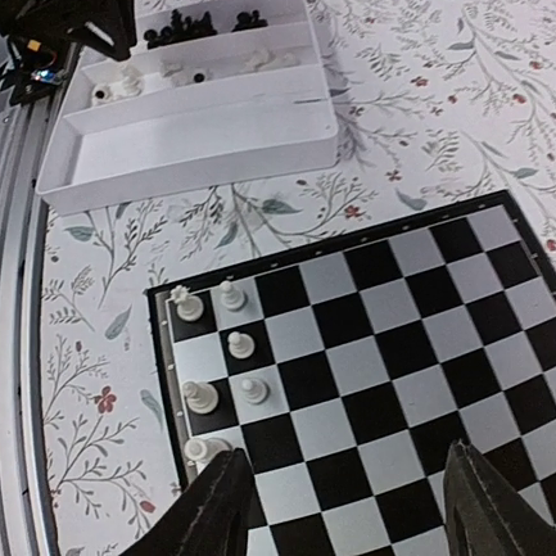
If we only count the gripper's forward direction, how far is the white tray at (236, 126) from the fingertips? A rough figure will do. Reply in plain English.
The axial distance from the jaws to the white tray is 0.33 m.

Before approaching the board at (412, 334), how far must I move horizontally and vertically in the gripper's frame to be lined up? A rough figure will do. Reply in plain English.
The sideways and vertical offset from the gripper's axis to the board at (412, 334) is 0.05 m to the right and 0.08 m down.

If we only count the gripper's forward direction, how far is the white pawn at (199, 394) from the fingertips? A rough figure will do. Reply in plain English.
The axial distance from the jaws to the white pawn at (199, 394) is 0.11 m.

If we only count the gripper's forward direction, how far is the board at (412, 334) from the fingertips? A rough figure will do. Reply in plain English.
The axial distance from the jaws to the board is 0.16 m.

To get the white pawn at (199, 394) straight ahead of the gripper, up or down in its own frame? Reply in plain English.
In the end effector's frame, pointing straight at the white pawn at (199, 394) requires the gripper to move down.

